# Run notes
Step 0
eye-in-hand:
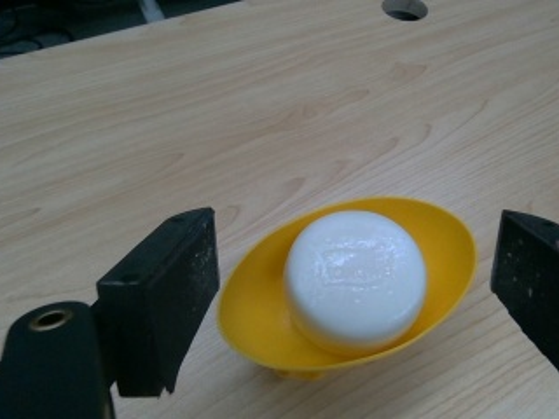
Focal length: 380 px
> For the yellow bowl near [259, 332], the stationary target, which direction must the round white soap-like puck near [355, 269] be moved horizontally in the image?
left
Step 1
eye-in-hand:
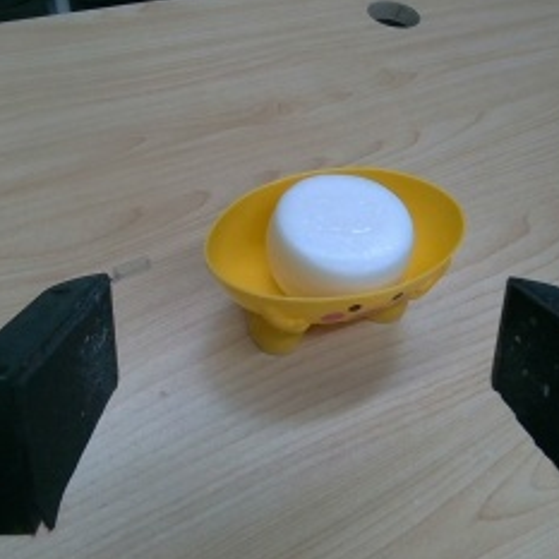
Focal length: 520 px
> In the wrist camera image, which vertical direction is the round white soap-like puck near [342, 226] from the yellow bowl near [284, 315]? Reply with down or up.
up
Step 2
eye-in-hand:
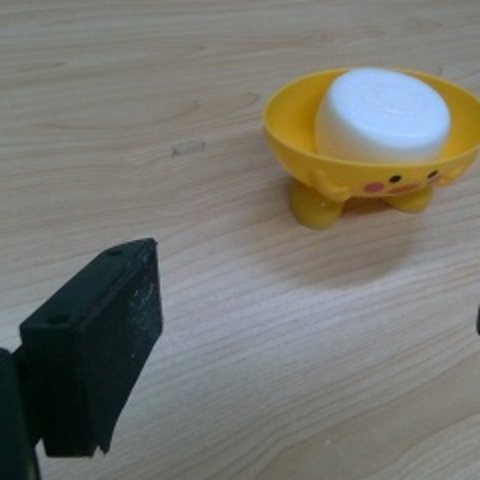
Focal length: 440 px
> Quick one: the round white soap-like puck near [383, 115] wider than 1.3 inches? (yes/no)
Yes.
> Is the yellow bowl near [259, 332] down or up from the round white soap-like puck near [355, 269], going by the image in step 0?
down
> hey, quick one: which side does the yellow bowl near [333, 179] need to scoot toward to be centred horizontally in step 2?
left
